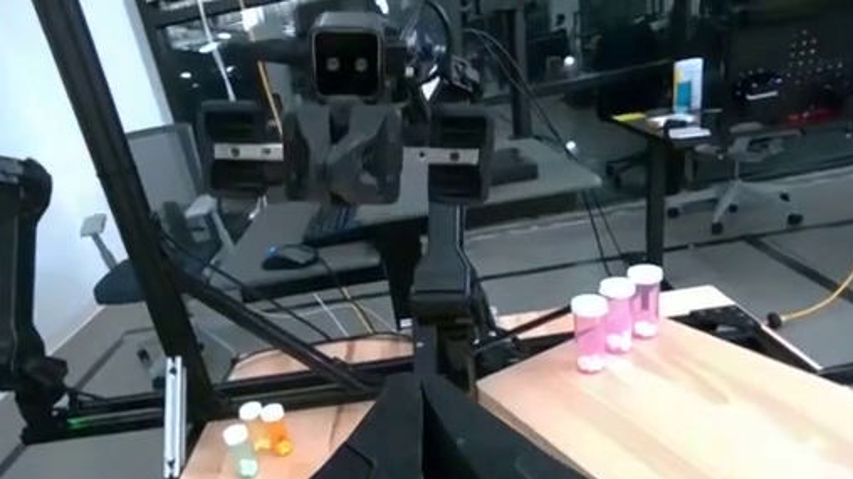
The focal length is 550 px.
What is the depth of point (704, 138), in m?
2.101
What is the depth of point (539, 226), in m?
3.649
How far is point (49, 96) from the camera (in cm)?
295.3
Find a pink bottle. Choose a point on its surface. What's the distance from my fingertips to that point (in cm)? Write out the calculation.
Where the fingertips would meet: pixel (427, 395), depth ≈ 10.9 cm
Pink bottle: pixel (588, 303), depth ≈ 43.4 cm
Ahead = object depth - fingertip depth = 43.4 - 10.9 = 32.5 cm
Right of the fingertips ≈ 16.0 cm
Down from the fingertips ≈ -1.8 cm
Total distance = √(ahead² + right² + down²) = √(32.5² + 16.0² + (-1.8)²) = 36.3 cm
